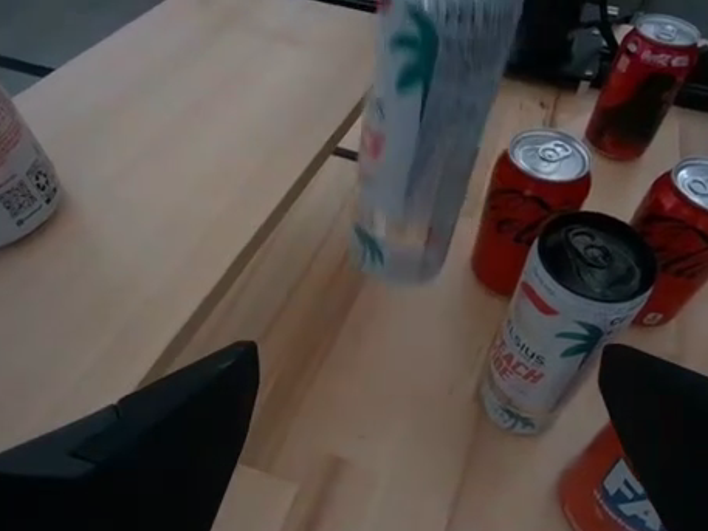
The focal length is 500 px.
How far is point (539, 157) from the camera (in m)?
0.326
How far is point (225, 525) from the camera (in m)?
0.295
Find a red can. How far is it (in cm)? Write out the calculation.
Position in the image: (659, 45)
Opposite edges: (612, 69), (672, 103)
Span in pixels = sqrt((672 - 612)^2 + (103 - 69)^2) = 69 px
Actual span ≈ 6.3 cm
Depth = focal length * actual span / span in pixels = 500 * 6.3 / 69 = 45.7 cm
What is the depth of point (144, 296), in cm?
21.7
